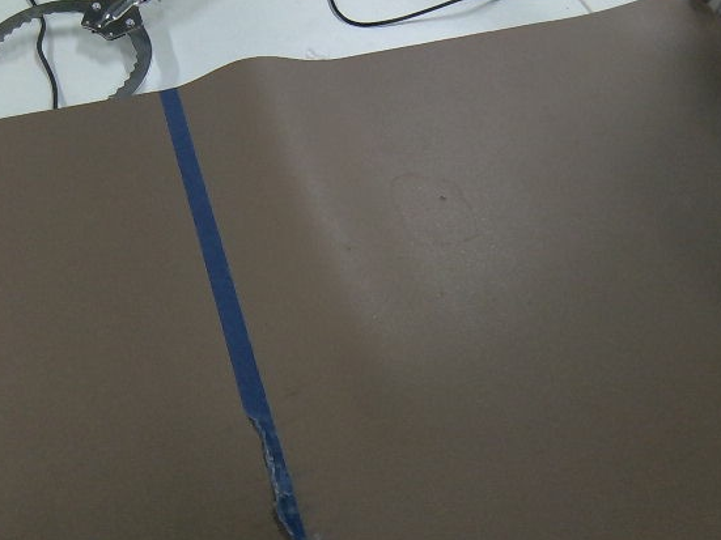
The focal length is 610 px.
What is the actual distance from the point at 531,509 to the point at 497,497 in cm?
1.4

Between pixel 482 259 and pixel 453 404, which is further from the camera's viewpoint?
pixel 482 259

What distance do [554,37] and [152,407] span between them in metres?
0.330

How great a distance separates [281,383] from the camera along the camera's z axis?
0.860ft

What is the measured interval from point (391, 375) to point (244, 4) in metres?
0.424

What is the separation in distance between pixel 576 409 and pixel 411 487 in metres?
0.081

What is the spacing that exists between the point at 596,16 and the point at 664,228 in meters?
0.173

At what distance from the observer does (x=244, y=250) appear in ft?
0.966

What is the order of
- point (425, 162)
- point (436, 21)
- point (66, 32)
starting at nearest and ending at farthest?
point (425, 162), point (66, 32), point (436, 21)

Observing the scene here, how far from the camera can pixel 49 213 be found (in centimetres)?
29.7

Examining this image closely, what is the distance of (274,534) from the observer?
0.232 metres

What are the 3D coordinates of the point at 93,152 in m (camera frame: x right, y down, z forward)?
(-0.140, -0.062, 0.318)

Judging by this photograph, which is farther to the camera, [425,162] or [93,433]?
[425,162]

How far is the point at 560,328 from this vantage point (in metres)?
0.286

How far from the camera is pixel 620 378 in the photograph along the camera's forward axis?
27.6cm

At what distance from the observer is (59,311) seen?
0.890 feet

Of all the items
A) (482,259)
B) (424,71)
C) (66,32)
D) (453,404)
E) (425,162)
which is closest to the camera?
(453,404)

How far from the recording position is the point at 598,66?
0.385m

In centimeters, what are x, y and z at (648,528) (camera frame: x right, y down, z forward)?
(11.5, 10.3, 24.3)

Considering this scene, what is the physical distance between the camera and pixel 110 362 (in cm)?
26.1

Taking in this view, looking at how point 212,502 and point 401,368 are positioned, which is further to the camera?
point 401,368

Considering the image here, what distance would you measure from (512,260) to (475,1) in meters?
0.380

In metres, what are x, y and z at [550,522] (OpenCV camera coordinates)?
(0.075, 0.100, 0.241)
